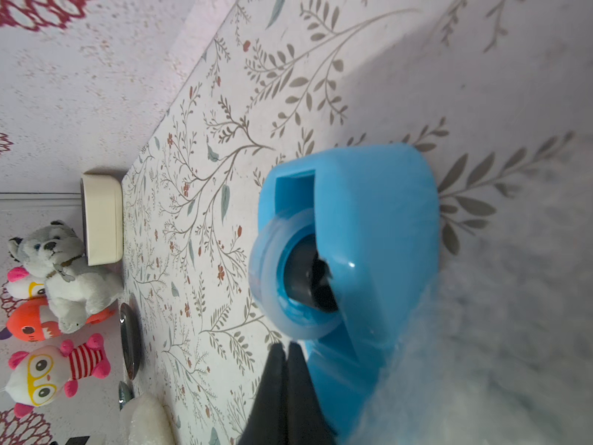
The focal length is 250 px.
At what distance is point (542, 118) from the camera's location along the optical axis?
0.236 ft

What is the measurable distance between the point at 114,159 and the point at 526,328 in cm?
67.0

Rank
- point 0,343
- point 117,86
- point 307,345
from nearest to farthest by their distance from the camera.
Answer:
point 307,345, point 117,86, point 0,343

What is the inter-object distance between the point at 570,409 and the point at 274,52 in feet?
0.619

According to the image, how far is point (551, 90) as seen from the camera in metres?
0.070

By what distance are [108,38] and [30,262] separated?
0.558 meters

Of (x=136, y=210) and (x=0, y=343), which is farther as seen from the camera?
(x=0, y=343)

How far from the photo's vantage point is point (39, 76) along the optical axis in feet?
0.894

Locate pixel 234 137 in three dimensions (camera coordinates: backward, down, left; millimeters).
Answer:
(-191, -62, 49)

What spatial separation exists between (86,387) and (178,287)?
728 millimetres

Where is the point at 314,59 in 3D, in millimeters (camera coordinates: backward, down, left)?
(-129, -79, -9)

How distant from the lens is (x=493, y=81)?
7.9 centimetres

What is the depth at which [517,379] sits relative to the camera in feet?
0.263

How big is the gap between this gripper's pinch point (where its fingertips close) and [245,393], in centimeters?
14.1

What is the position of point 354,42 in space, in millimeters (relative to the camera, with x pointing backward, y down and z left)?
(-112, -76, -26)

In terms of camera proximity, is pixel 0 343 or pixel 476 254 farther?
pixel 0 343

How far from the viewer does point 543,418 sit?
76 mm

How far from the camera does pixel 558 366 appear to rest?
73 millimetres

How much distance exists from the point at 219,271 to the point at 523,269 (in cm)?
20.4

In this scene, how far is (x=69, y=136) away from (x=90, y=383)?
0.703 metres

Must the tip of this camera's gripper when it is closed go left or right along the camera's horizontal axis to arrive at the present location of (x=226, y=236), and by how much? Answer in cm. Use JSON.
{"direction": "left", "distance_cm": 5.6}

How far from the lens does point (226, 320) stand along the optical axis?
0.219m

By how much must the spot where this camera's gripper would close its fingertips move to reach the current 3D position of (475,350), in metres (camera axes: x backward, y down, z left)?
(0.009, -0.009, -0.064)

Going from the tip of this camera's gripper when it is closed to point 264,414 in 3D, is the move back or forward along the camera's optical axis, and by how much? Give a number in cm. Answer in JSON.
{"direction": "back", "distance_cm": 3.2}

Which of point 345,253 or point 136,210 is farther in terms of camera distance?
point 136,210

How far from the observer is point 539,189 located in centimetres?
7.4

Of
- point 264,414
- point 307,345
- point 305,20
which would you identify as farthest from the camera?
point 305,20
